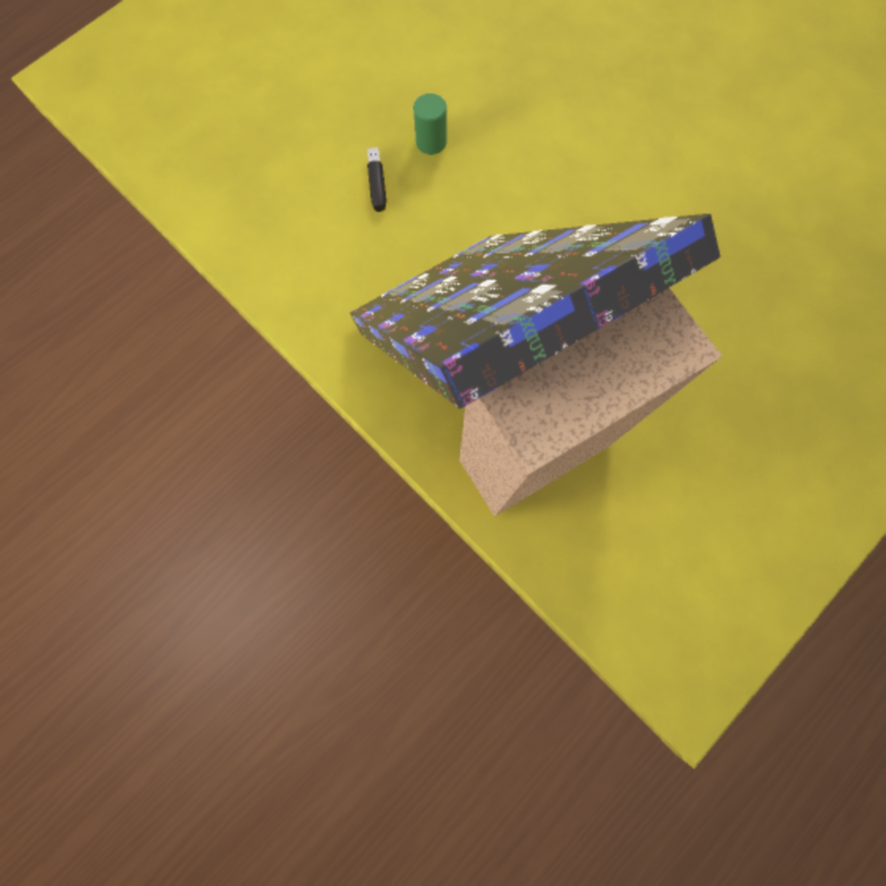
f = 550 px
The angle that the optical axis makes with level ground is 76°.
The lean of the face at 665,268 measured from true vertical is 54°.
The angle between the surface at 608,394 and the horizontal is 0°.
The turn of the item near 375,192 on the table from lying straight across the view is 83°.
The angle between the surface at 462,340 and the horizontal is 54°.
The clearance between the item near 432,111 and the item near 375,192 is 3 cm.
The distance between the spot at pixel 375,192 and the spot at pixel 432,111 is 7 cm.
